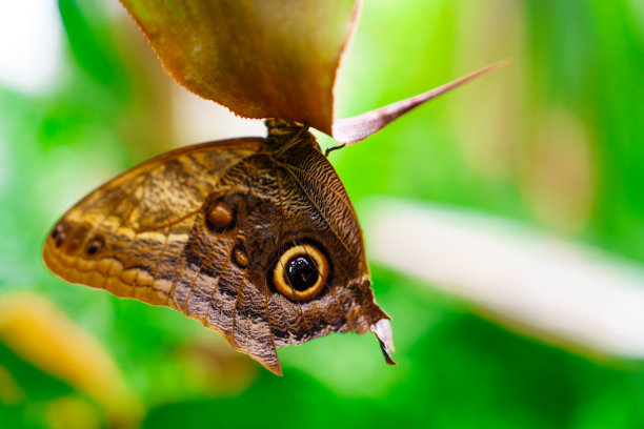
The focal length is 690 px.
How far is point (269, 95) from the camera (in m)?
0.136
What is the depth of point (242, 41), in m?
0.131
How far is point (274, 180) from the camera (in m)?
0.178
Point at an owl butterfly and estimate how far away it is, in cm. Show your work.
Location: (229, 242)
Endpoints: (62, 217), (365, 264)
Span in pixels = √((365 − 62)² + (264 − 217)²) = 307 px
True span ≈ 8.0 cm
Distance = focal length × true span / span in pixels = 690 × 8.0 / 307 = 18.0 cm
